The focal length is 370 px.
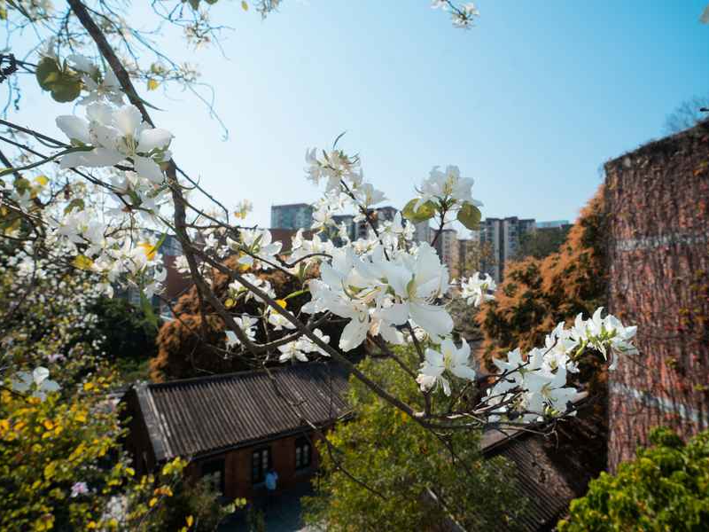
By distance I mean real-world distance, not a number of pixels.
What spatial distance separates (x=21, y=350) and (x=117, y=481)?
1384 mm

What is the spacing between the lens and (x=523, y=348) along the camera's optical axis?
6279 mm

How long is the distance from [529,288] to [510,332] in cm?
91

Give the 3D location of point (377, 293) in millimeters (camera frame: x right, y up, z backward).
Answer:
(37, -45, -590)

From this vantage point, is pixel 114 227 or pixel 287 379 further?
pixel 287 379

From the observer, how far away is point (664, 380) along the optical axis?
3.43 metres

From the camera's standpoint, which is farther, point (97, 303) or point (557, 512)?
point (97, 303)

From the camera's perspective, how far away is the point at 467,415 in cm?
76

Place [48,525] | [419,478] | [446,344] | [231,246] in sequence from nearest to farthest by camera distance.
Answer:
[446,344] → [231,246] → [48,525] → [419,478]

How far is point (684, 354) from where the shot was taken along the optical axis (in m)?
3.28

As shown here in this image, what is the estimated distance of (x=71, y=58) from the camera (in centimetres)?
75

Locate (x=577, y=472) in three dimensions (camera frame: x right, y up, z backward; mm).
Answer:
(4004, -3716, -6748)

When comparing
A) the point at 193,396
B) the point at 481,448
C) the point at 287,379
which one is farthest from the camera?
the point at 287,379

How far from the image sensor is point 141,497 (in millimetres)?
4500

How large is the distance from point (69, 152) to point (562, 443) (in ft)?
29.3

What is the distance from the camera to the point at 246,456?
745cm

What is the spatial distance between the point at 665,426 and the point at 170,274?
1879 cm

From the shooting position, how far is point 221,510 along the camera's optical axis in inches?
173

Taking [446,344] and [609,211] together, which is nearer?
[446,344]

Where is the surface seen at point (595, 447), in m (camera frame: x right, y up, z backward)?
(4.38, -3.31, -6.85)

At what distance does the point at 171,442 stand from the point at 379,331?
7262 mm

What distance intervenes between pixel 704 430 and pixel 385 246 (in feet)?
12.3

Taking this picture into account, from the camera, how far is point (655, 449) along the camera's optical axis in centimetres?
267
